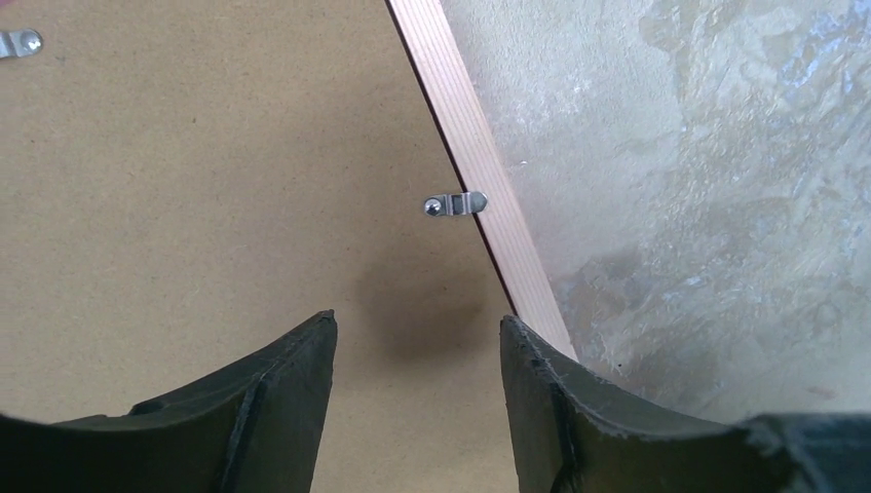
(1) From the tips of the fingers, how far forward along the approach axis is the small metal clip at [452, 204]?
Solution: Around 0.045 meters forward.
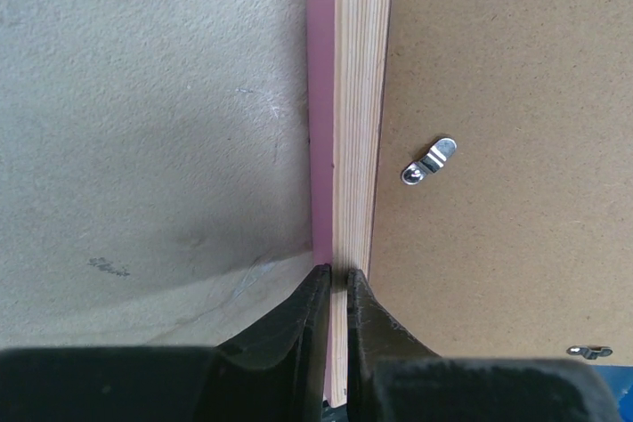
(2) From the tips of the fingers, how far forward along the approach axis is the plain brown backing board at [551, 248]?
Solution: Around 0.020 meters forward.
